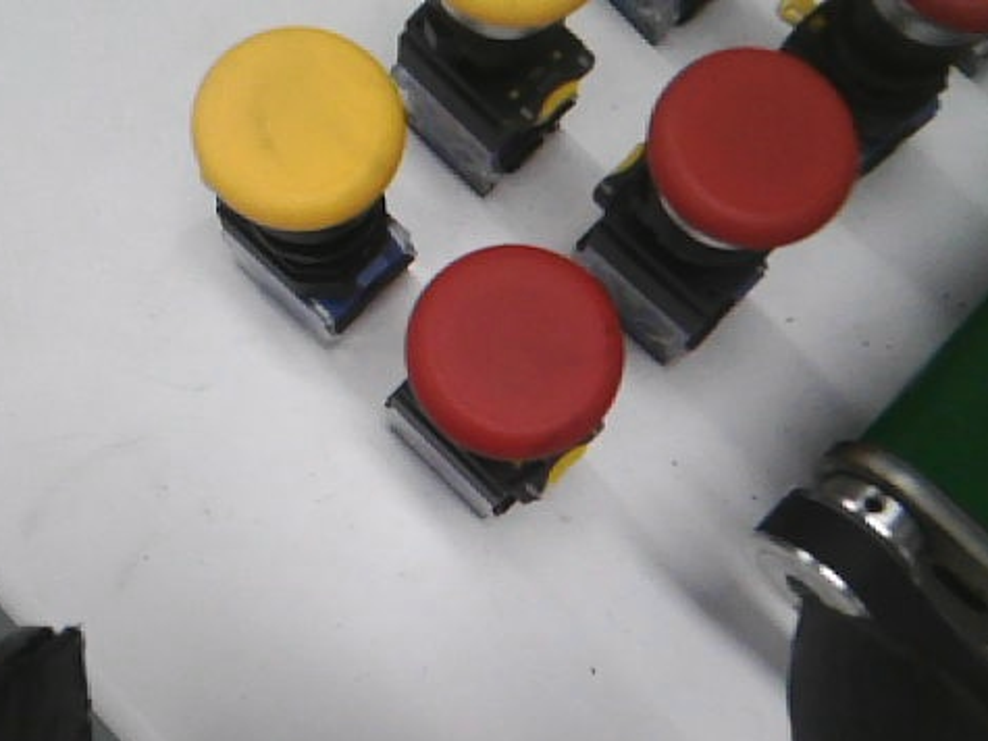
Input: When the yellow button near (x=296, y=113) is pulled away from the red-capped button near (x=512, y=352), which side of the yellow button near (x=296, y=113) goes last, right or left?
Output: right
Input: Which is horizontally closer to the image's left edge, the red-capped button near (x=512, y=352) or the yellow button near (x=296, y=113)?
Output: the yellow button
